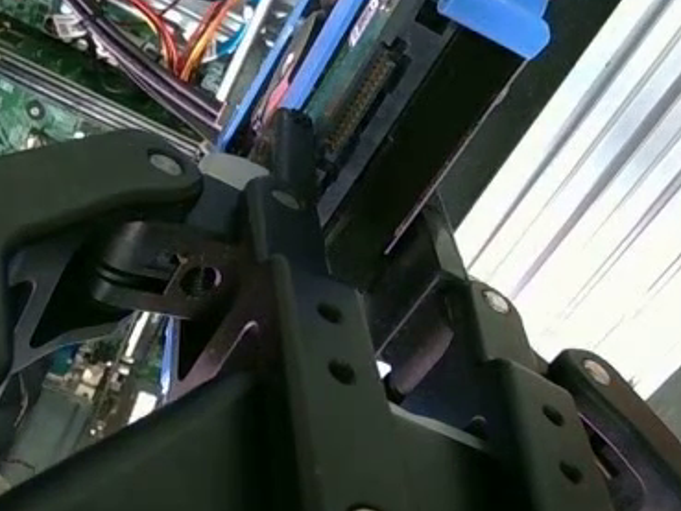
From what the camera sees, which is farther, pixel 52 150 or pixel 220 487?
pixel 52 150

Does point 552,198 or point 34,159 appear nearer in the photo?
point 34,159

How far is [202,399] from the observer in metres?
0.081

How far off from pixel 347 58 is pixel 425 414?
0.070 m

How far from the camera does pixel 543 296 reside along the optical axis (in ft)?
1.671

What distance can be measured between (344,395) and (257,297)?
0.84 inches

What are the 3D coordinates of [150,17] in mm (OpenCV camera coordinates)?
(-88, -110, 329)

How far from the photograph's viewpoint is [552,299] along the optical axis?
0.511m

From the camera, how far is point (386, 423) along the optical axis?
3.17 inches

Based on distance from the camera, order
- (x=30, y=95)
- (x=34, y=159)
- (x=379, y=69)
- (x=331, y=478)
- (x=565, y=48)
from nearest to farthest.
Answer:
(x=331, y=478)
(x=34, y=159)
(x=379, y=69)
(x=565, y=48)
(x=30, y=95)

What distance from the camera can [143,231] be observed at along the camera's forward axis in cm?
10.7

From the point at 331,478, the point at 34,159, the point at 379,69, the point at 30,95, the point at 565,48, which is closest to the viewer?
the point at 331,478

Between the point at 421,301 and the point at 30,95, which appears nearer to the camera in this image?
the point at 421,301

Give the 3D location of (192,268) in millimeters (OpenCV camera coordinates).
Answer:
(-24, 2, 115)

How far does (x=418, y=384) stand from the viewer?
0.130 m

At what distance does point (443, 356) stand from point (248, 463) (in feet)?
0.181

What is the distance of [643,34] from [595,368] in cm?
35.2

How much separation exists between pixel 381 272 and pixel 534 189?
34.2 cm

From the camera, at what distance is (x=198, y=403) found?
0.080 metres

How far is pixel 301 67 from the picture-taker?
16.4 centimetres

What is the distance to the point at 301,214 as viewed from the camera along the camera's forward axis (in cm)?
11.6

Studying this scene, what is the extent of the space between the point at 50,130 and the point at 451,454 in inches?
15.95

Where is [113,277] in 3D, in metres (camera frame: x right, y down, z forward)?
(-0.034, 0.003, 0.109)
